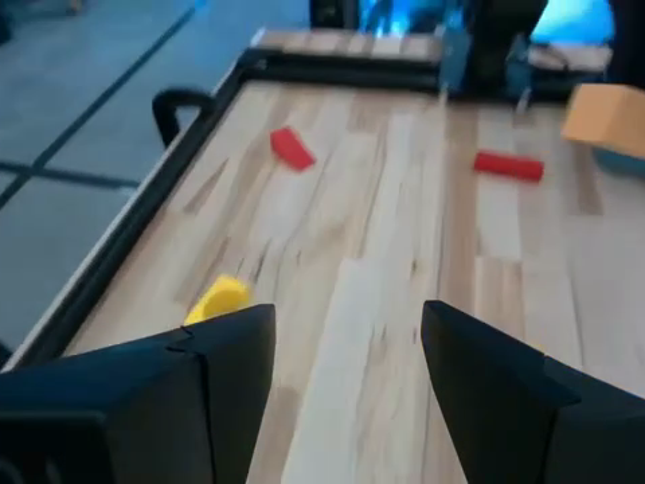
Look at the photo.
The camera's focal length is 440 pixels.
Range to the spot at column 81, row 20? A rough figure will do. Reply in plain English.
The depth at the spot at column 81, row 20 is 3146mm.
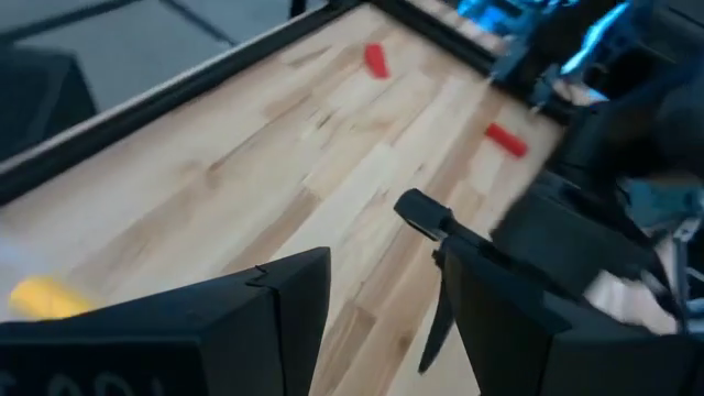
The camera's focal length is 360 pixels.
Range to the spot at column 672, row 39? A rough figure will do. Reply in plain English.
The depth at the spot at column 672, row 39 is 219mm.
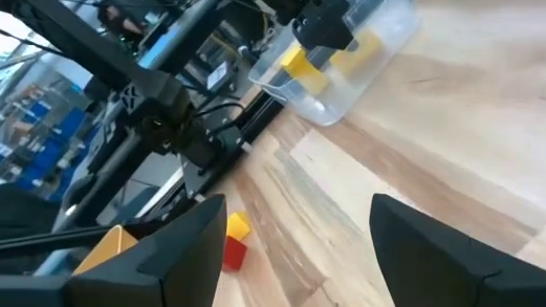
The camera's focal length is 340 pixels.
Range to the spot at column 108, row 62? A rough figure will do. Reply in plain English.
The depth at the spot at column 108, row 62 is 439mm.
